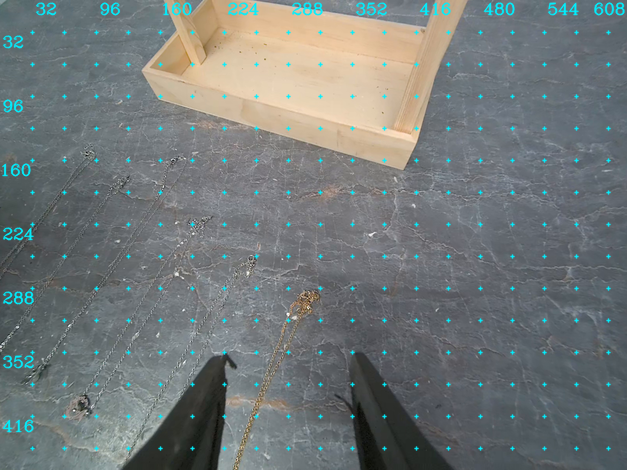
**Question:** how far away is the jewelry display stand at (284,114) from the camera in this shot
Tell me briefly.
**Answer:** The camera is 260mm from the jewelry display stand at (284,114).

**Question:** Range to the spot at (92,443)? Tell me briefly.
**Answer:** The camera is 177mm from the spot at (92,443).

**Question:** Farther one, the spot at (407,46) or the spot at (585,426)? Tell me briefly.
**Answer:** The spot at (407,46) is further away.

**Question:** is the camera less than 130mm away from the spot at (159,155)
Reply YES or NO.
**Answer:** NO

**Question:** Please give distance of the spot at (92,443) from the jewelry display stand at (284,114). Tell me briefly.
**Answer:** About 296mm.

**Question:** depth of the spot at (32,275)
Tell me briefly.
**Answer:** Estimated at 224mm.

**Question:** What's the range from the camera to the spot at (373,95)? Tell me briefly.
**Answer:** It's about 306mm away.

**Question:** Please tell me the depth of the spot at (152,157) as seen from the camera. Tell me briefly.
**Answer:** About 277mm from the camera.

